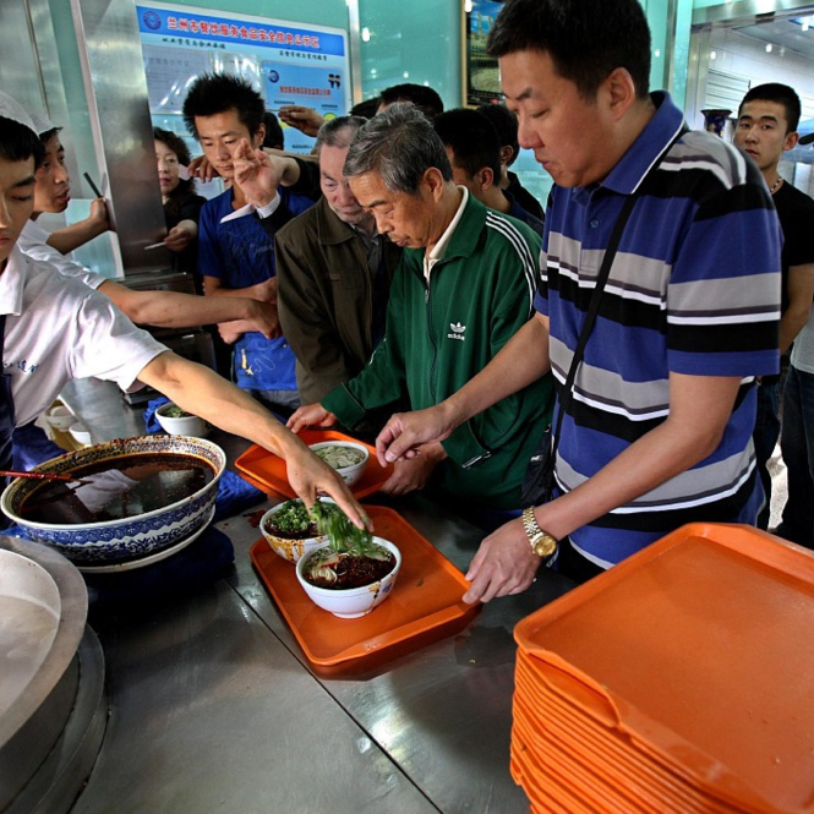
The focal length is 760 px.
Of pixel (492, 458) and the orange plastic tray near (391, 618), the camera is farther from pixel (492, 458).
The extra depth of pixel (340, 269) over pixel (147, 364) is 3 ft.
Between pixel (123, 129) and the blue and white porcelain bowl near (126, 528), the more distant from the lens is pixel (123, 129).
